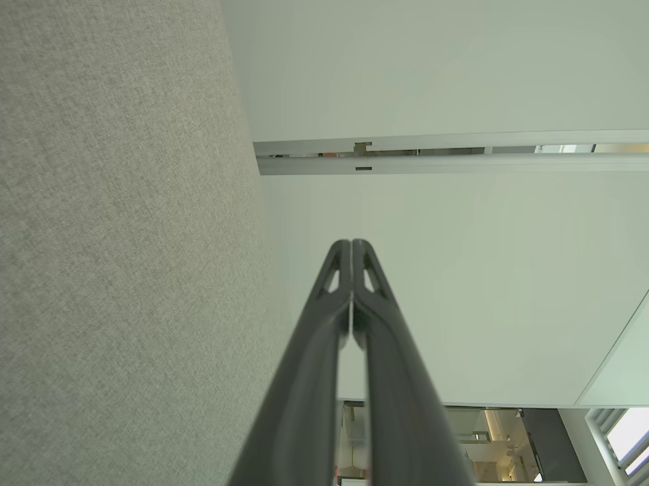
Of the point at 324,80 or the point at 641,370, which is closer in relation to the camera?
the point at 324,80

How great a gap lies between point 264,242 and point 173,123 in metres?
0.21

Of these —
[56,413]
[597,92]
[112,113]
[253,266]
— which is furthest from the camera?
[597,92]

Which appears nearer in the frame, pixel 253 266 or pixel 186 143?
pixel 186 143

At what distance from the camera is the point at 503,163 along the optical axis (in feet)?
2.03

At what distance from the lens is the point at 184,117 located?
9.81 inches

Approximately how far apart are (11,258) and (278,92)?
1.893 feet

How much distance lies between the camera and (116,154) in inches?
7.27

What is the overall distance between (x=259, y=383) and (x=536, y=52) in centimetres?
66.2

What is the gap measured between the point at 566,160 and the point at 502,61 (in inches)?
9.22

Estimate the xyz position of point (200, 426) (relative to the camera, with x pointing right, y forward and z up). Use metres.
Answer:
(-0.098, 0.266, -0.145)

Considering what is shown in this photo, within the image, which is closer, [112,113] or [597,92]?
[112,113]

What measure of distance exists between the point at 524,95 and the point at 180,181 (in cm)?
60.2

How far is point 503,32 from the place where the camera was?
0.51 metres

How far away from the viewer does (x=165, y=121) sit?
227mm

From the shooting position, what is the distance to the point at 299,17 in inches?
21.64

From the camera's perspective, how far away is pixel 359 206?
73.3cm

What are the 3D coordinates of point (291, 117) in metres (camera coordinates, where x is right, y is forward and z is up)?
(-0.064, 0.653, 0.252)

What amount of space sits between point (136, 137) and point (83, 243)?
7.2cm

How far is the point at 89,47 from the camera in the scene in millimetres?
165

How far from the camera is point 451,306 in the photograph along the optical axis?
848mm

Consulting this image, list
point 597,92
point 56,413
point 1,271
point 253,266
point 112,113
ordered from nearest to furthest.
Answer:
point 1,271 < point 56,413 < point 112,113 < point 253,266 < point 597,92

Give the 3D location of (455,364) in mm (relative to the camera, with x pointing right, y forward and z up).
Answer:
(394, 977, -365)
